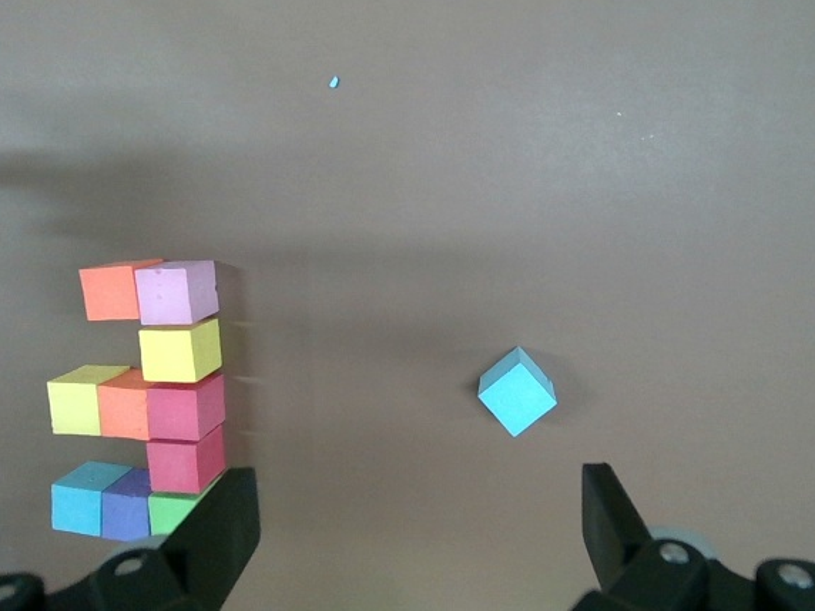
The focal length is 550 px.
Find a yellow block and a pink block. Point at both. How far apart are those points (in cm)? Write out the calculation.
Yellow block: at (177, 353), depth ≈ 60.1 cm
Pink block: at (184, 467), depth ≈ 62.3 cm
Difference in the image plane ≈ 13.3 cm
Depth difference = 62.3 − 60.1 = 2.2 cm
Straight-line distance = √(difference in the image plane² + depth difference²) = √(13.3² + 2.2²) = 13.5 cm
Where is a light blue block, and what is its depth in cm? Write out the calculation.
Pixel: (516, 389)
Edges: (493, 412), (541, 370)
Apparent size = √((541 − 493)² + (412 − 370)²) = 64 px
Real size ≈ 6.9 cm
Depth = focal length × real size ÷ apparent size = 550 × 6.9 ÷ 64 = 59.3 cm
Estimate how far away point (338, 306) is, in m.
0.64
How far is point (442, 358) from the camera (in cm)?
63.4
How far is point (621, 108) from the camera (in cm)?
57.3
